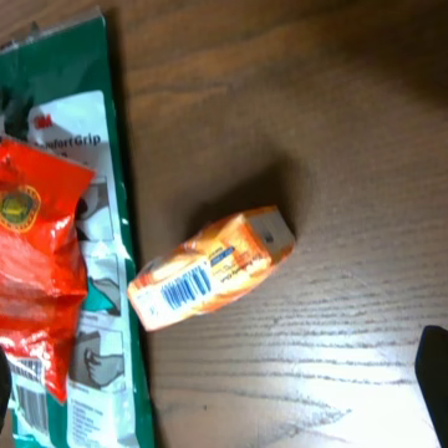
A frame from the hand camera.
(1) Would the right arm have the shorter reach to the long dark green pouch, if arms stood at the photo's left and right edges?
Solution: No.
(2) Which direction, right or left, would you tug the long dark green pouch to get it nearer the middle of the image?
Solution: Right.
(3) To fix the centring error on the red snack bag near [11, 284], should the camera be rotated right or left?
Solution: Left.
